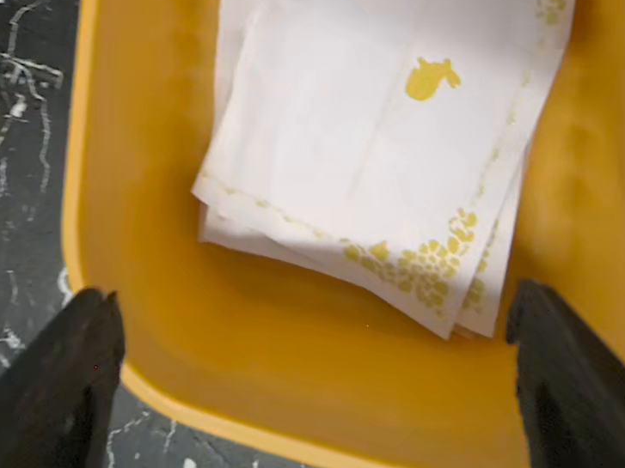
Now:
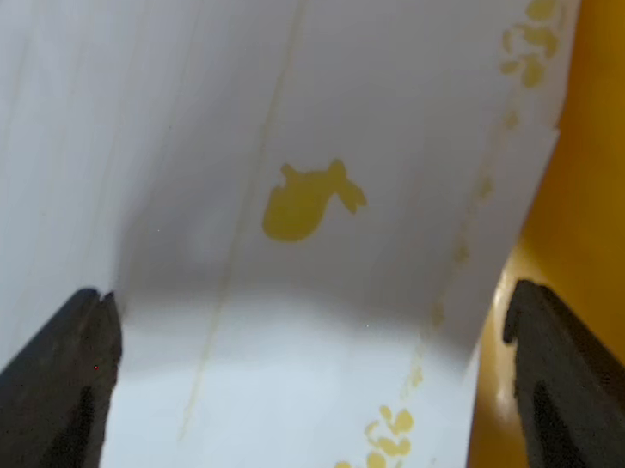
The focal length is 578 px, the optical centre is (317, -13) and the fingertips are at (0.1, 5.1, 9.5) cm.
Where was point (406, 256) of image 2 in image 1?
[480, 117]
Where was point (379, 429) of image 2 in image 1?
[456, 223]
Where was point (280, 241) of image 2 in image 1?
[414, 99]
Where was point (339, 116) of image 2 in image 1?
[454, 24]
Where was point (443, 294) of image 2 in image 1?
[499, 143]
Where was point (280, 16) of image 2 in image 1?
out of view
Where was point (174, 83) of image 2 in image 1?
out of view
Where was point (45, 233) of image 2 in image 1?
[305, 73]
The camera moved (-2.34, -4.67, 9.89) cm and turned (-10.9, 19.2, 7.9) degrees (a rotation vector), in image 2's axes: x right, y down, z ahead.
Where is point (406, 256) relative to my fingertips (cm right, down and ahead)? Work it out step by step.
Same point in image 1: (480, 117)
Lens distortion: small
With the camera's turn undone = (480, 117) rotated by (10.9, -19.2, -7.9) degrees = (289, -8)
Parallax in y = -8 - 256 = -264 px
Pixels from centre = -8 - (-13) = 5 px
Depth = (focal length · move down - pixels from centre · move ahead) / parallax = (578 · (-4.67) - 5 · 9.89) / (-264) = (-2699.26 - 49.45) / (-264) = -2748.71 / (-264) = 10.4 cm
Right of the camera ≈ 1.6 cm
Down from the camera ≈ 4.5 cm
From the fingertips = (right, down, depth) - fingertips = (1.6, 4.5, 10.4) - (0.1, 5.1, 9.5) = (1.5, -0.6, 0.9) cm
If I closed now, would that point be between the fingertips? maybe
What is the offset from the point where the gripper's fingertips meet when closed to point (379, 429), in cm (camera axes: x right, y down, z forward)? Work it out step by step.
Same point in image 1: (456, 223)
Lens distortion: small
With the camera's turn undone = (456, 223) rotated by (10.9, -19.2, -7.9) degrees = (279, 91)
Parallax in y = 91 - 429 = -338 px
Pixels from centre = 91 - (-13) = 104 px
Depth = (focal length · move down - pixels from centre · move ahead) / parallax = (578 · (-4.67) - 104 · 9.89) / (-338) = (-2699.26 - 1028.56) / (-338) = -3727.82 / (-338) = 11.0 cm
Right of the camera ≈ 1.2 cm
Down from the camera ≈ 7.9 cm
From the fingertips = (right, down, depth) - fingertips = (1.2, 7.9, 11.0) - (0.1, 5.1, 9.5) = (1.1, 2.8, 1.5) cm
If I closed now, would that point be between the fingertips? no
